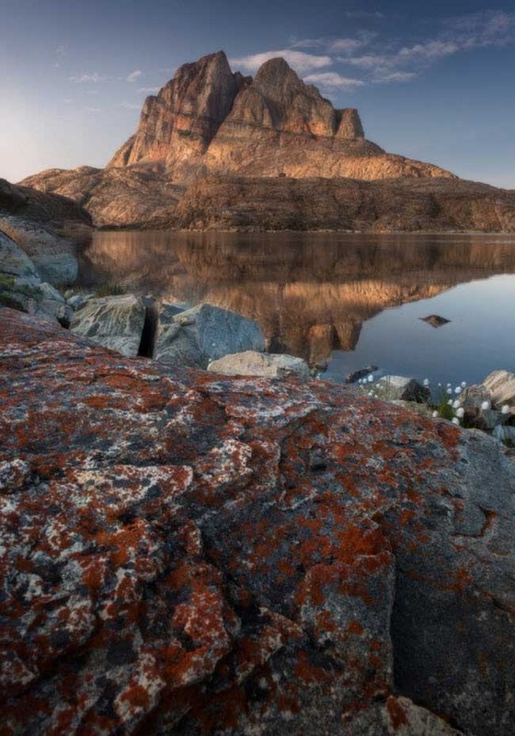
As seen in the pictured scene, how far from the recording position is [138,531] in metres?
1.61

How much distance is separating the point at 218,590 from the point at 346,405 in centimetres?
136

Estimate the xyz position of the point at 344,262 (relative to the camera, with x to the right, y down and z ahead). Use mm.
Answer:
(7401, -8968, 38469)

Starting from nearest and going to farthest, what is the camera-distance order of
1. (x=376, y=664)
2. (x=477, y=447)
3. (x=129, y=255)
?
(x=376, y=664) → (x=477, y=447) → (x=129, y=255)

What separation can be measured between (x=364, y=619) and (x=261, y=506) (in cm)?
56

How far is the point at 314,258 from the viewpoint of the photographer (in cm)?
4206

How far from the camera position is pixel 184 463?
6.52 ft

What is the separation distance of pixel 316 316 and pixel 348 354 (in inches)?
186

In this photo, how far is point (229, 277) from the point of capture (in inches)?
1164

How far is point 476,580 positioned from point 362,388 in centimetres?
720

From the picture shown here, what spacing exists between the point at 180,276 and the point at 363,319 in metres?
16.0

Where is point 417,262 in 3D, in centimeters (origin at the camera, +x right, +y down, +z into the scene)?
(1394, -915, 3925)

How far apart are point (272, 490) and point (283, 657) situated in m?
0.66

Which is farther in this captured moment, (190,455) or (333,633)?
(190,455)

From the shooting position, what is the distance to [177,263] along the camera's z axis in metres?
37.8

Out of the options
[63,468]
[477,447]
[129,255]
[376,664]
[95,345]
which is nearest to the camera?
[376,664]

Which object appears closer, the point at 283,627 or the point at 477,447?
the point at 283,627

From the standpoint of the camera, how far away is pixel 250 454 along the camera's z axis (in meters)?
2.09

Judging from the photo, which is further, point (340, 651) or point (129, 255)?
point (129, 255)

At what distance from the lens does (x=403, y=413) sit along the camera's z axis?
257 centimetres

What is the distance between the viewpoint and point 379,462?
2166 mm

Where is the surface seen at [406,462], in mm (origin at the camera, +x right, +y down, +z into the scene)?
(728, 459, 2199)

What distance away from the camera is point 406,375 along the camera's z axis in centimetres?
1170
